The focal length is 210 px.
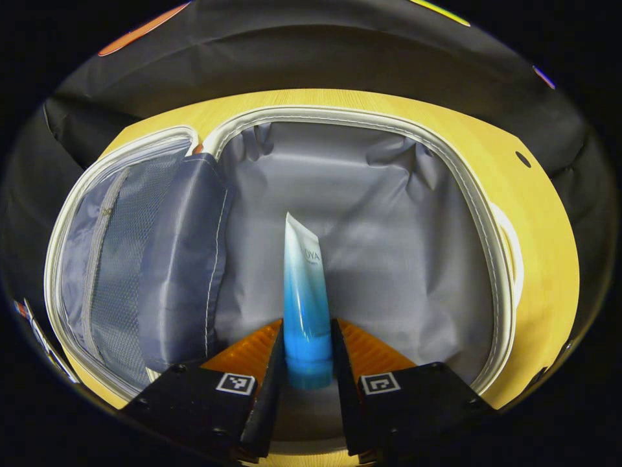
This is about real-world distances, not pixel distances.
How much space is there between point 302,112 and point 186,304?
186mm

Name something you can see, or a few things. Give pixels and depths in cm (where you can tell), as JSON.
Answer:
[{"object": "mesh zip pocket", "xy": [120, 259]}, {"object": "white suitcase", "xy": [354, 119], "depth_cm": 15.3}, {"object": "white handle", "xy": [518, 251]}]

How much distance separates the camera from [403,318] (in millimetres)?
142

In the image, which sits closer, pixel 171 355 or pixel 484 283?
pixel 171 355

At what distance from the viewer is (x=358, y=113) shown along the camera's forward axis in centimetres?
14.8

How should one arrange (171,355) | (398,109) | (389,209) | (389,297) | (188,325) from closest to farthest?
(171,355) → (188,325) → (389,297) → (389,209) → (398,109)

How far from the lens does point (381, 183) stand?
0.625 feet

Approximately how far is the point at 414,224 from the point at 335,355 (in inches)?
5.62

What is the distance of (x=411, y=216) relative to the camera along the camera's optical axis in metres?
0.178

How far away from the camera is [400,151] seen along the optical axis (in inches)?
6.79

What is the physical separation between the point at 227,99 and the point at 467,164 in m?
0.395

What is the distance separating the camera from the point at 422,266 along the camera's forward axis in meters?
0.159

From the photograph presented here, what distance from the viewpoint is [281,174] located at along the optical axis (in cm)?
19.4

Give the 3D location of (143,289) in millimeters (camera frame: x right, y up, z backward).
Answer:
(-93, -35, -82)

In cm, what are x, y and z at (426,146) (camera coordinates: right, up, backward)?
(10.4, 9.1, -15.1)

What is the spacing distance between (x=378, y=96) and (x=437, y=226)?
1.015 ft

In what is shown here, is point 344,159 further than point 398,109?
No

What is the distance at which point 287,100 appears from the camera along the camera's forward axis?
0.272 metres
